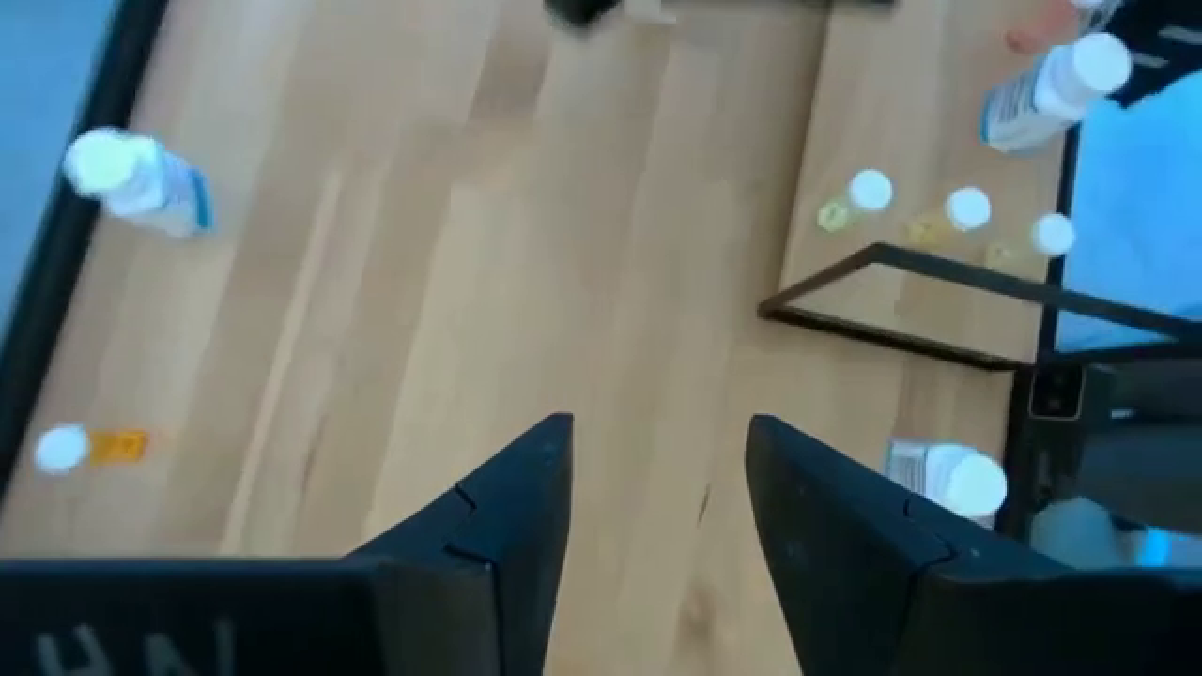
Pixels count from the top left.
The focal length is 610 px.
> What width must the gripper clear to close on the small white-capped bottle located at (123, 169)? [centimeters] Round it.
5 cm
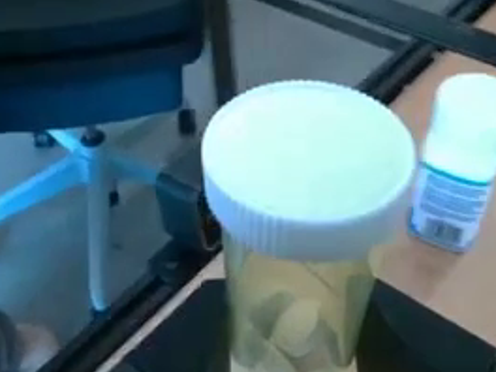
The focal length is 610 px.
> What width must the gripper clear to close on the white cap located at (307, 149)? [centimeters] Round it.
3 cm
